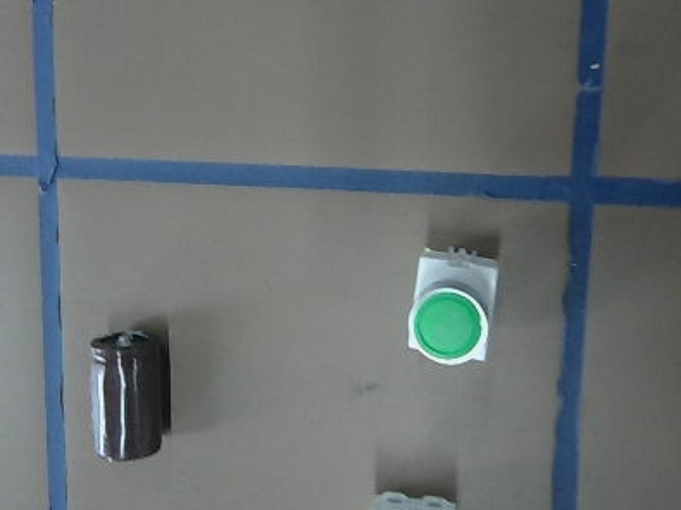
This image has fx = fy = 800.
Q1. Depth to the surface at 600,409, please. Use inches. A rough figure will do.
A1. That's 13 inches.

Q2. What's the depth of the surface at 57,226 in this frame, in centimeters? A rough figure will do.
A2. The surface at 57,226 sits about 37 centimeters away.

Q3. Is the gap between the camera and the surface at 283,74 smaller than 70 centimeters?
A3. Yes

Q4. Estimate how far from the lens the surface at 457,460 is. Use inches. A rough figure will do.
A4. The camera is 14 inches from the surface at 457,460.

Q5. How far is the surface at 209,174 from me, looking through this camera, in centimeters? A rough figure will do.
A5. Depth: 35 centimeters.

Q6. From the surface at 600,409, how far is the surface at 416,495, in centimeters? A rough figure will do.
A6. About 9 centimeters.

